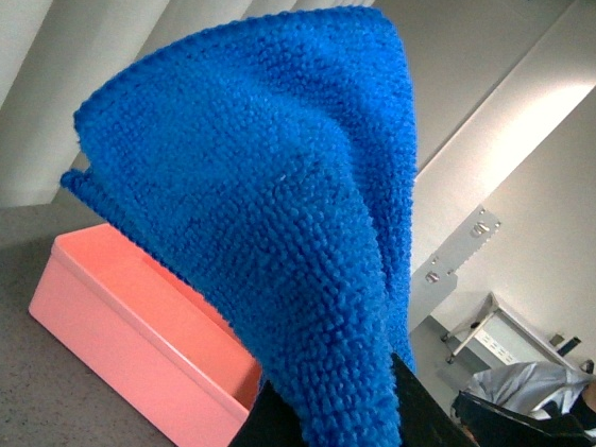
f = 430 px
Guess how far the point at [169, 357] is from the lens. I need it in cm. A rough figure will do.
The camera is 42 centimeters from the point at [169, 357].
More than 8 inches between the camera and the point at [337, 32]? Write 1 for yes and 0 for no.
0
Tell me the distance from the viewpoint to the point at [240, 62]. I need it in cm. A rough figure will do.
Looks like 9 centimeters.
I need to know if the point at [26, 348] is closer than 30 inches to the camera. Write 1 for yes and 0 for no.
1
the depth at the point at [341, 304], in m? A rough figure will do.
Around 0.07 meters.
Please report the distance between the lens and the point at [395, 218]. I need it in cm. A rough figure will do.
That's 9 centimeters.
